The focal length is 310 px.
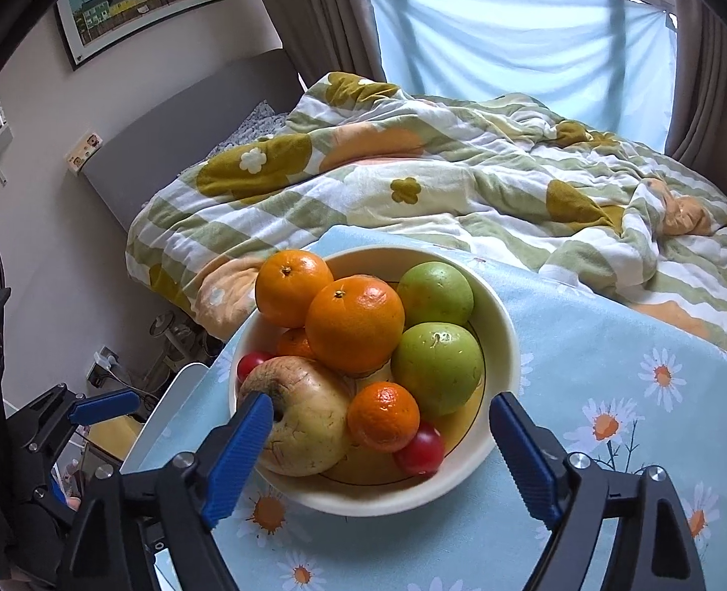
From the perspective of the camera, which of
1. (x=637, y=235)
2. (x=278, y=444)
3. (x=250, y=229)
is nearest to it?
(x=278, y=444)

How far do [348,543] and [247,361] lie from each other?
0.143 m

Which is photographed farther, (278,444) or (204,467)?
(278,444)

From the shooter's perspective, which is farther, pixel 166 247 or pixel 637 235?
pixel 166 247

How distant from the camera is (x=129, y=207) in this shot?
0.831 metres

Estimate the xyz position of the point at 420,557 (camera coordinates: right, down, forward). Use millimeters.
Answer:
(32, 156, 134)

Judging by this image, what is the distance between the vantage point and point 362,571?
134 millimetres

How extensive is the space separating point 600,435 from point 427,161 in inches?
25.81

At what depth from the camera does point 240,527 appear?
0.541ft

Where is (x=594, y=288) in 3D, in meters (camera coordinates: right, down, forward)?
(0.326, -0.015, 0.350)

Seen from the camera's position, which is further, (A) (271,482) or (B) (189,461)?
(A) (271,482)

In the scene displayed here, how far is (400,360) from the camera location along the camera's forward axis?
0.547 feet

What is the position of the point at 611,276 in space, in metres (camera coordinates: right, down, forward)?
(0.364, -0.034, 0.348)

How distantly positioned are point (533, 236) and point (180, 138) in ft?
3.968

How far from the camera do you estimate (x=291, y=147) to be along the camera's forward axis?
733mm

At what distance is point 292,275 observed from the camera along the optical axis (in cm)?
20.3

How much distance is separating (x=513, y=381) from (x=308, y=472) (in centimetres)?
12.5

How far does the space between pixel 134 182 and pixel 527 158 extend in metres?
1.221

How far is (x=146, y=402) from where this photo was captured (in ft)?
3.226

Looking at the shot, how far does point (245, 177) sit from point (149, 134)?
55.0 cm

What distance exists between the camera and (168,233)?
0.733m

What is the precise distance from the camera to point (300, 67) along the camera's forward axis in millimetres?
1192

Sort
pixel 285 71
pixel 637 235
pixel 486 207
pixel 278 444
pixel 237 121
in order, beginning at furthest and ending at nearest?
pixel 285 71 → pixel 237 121 → pixel 486 207 → pixel 637 235 → pixel 278 444
